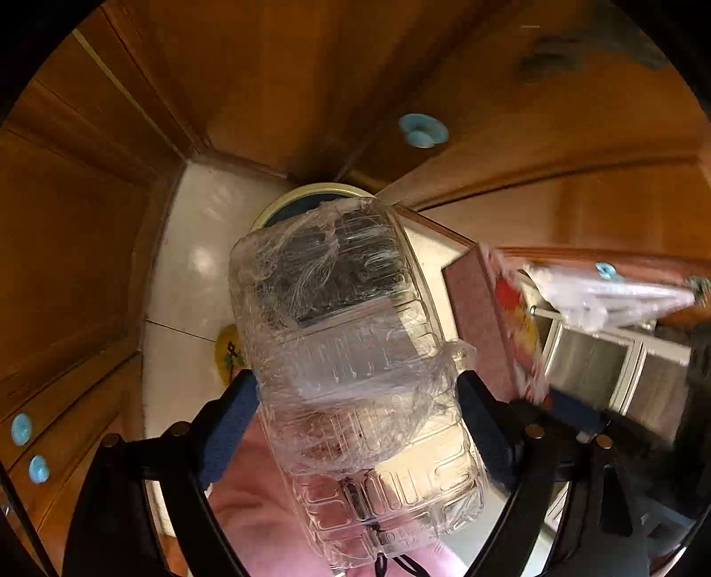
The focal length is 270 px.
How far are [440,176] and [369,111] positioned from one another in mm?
125

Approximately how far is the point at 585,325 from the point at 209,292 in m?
0.775

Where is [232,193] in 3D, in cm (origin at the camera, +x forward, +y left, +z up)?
(49.9, 25.2, 22.5)

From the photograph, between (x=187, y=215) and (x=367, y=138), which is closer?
(x=367, y=138)

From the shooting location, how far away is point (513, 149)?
0.522ft

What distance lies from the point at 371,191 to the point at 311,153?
0.310 feet

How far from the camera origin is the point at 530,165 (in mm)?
170

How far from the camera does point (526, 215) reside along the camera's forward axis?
0.873ft

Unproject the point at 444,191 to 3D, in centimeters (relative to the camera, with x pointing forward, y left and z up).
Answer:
(30.0, -10.8, 13.3)

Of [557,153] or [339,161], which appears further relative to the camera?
[339,161]

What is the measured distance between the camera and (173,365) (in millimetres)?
510

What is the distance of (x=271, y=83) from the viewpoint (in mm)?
150

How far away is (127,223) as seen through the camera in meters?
0.319

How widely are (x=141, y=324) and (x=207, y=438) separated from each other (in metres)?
0.595

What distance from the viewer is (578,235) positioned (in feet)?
0.795

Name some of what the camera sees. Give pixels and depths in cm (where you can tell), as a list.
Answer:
- clear plastic container (350, 346)
- tiled floor (195, 275): 50.4 cm
- round bin (310, 195): 32.3 cm

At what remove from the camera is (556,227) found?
25.7 cm
